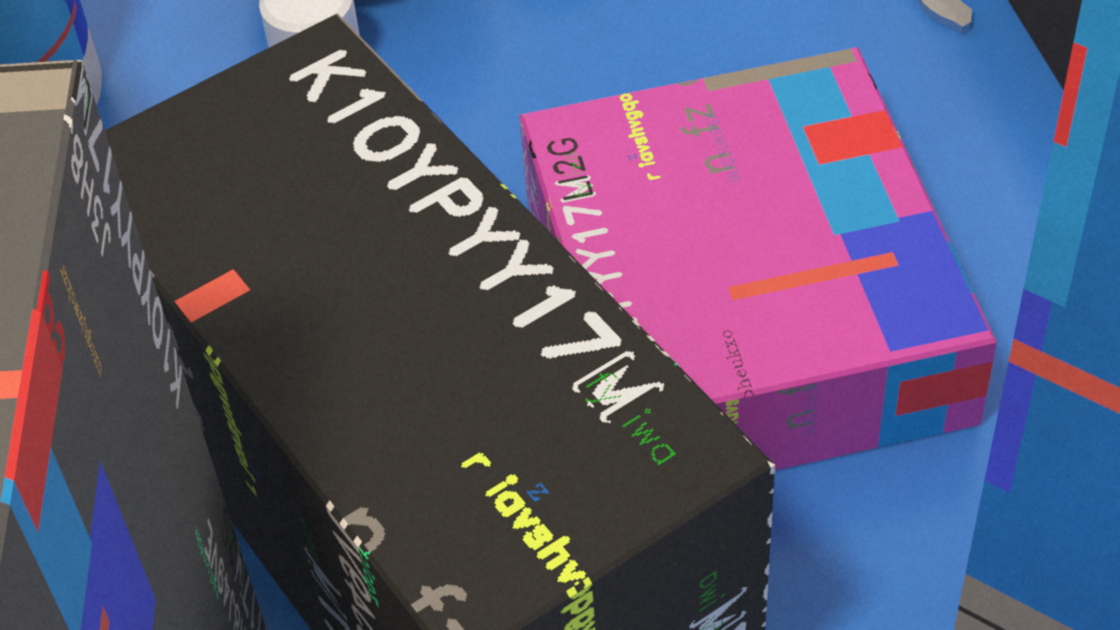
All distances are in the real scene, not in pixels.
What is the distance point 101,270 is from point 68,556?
0.042 meters

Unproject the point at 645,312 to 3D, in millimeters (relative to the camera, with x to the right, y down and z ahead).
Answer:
(17, 0, 400)

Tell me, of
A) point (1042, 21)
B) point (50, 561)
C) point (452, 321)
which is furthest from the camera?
point (1042, 21)

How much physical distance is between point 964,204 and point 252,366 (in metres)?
0.187

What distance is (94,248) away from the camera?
26.1cm

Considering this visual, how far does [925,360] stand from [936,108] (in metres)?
0.100

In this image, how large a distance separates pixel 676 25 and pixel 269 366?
192 mm

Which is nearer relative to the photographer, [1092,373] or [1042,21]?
[1092,373]

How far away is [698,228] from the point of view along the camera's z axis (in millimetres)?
413

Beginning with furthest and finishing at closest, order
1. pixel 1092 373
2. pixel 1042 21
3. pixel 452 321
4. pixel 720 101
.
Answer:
pixel 1042 21 → pixel 720 101 → pixel 452 321 → pixel 1092 373

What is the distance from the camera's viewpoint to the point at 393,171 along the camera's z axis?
0.362 meters

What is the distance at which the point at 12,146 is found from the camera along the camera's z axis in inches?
9.82

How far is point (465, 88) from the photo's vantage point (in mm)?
483

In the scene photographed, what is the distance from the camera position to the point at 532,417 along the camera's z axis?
32.6 cm

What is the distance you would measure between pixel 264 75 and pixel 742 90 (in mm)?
112

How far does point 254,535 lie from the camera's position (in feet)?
1.288

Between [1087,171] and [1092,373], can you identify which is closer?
[1087,171]

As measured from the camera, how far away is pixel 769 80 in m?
0.439

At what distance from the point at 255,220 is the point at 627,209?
92mm

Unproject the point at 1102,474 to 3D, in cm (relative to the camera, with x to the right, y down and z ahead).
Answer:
(7.5, 2.2, 27.7)

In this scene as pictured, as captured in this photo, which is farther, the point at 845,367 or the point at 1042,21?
the point at 1042,21

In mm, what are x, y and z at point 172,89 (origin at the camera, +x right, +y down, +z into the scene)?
(-94, -55, 488)

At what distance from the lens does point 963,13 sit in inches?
19.14
